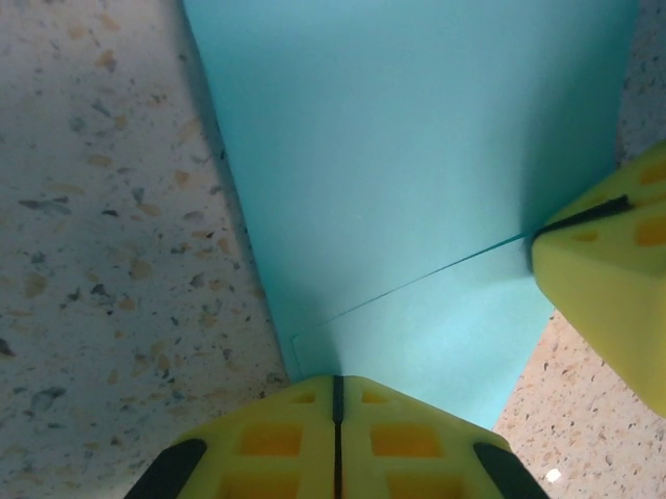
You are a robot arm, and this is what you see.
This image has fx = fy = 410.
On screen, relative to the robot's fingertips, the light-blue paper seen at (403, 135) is higher.
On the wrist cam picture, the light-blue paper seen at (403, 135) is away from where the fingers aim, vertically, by 0.056 meters up.
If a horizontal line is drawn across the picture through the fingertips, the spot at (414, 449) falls below it.
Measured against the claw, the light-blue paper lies right.
